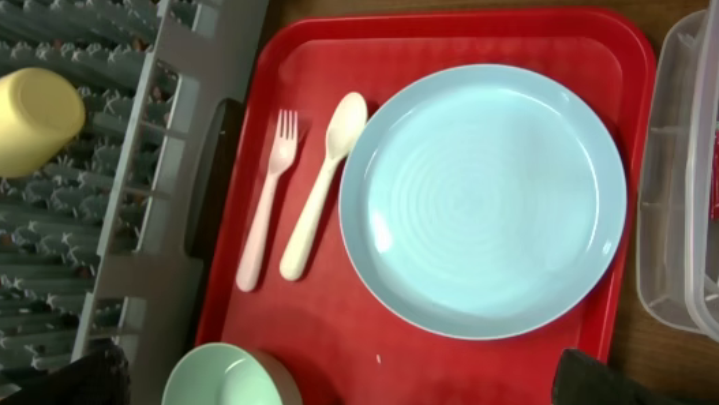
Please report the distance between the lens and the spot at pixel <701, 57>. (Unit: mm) 190 millimetres
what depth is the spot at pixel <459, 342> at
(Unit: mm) 304 millimetres
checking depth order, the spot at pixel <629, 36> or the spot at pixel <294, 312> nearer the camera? The spot at pixel <629, 36>
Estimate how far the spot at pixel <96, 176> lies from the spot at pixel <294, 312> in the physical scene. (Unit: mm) 258 millimetres
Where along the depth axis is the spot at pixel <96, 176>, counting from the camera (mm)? 438 millimetres
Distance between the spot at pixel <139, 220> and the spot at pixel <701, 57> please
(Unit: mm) 368 millimetres
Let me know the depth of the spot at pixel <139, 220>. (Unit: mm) 351 millimetres
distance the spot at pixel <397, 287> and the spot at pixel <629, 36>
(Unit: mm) 220 millimetres
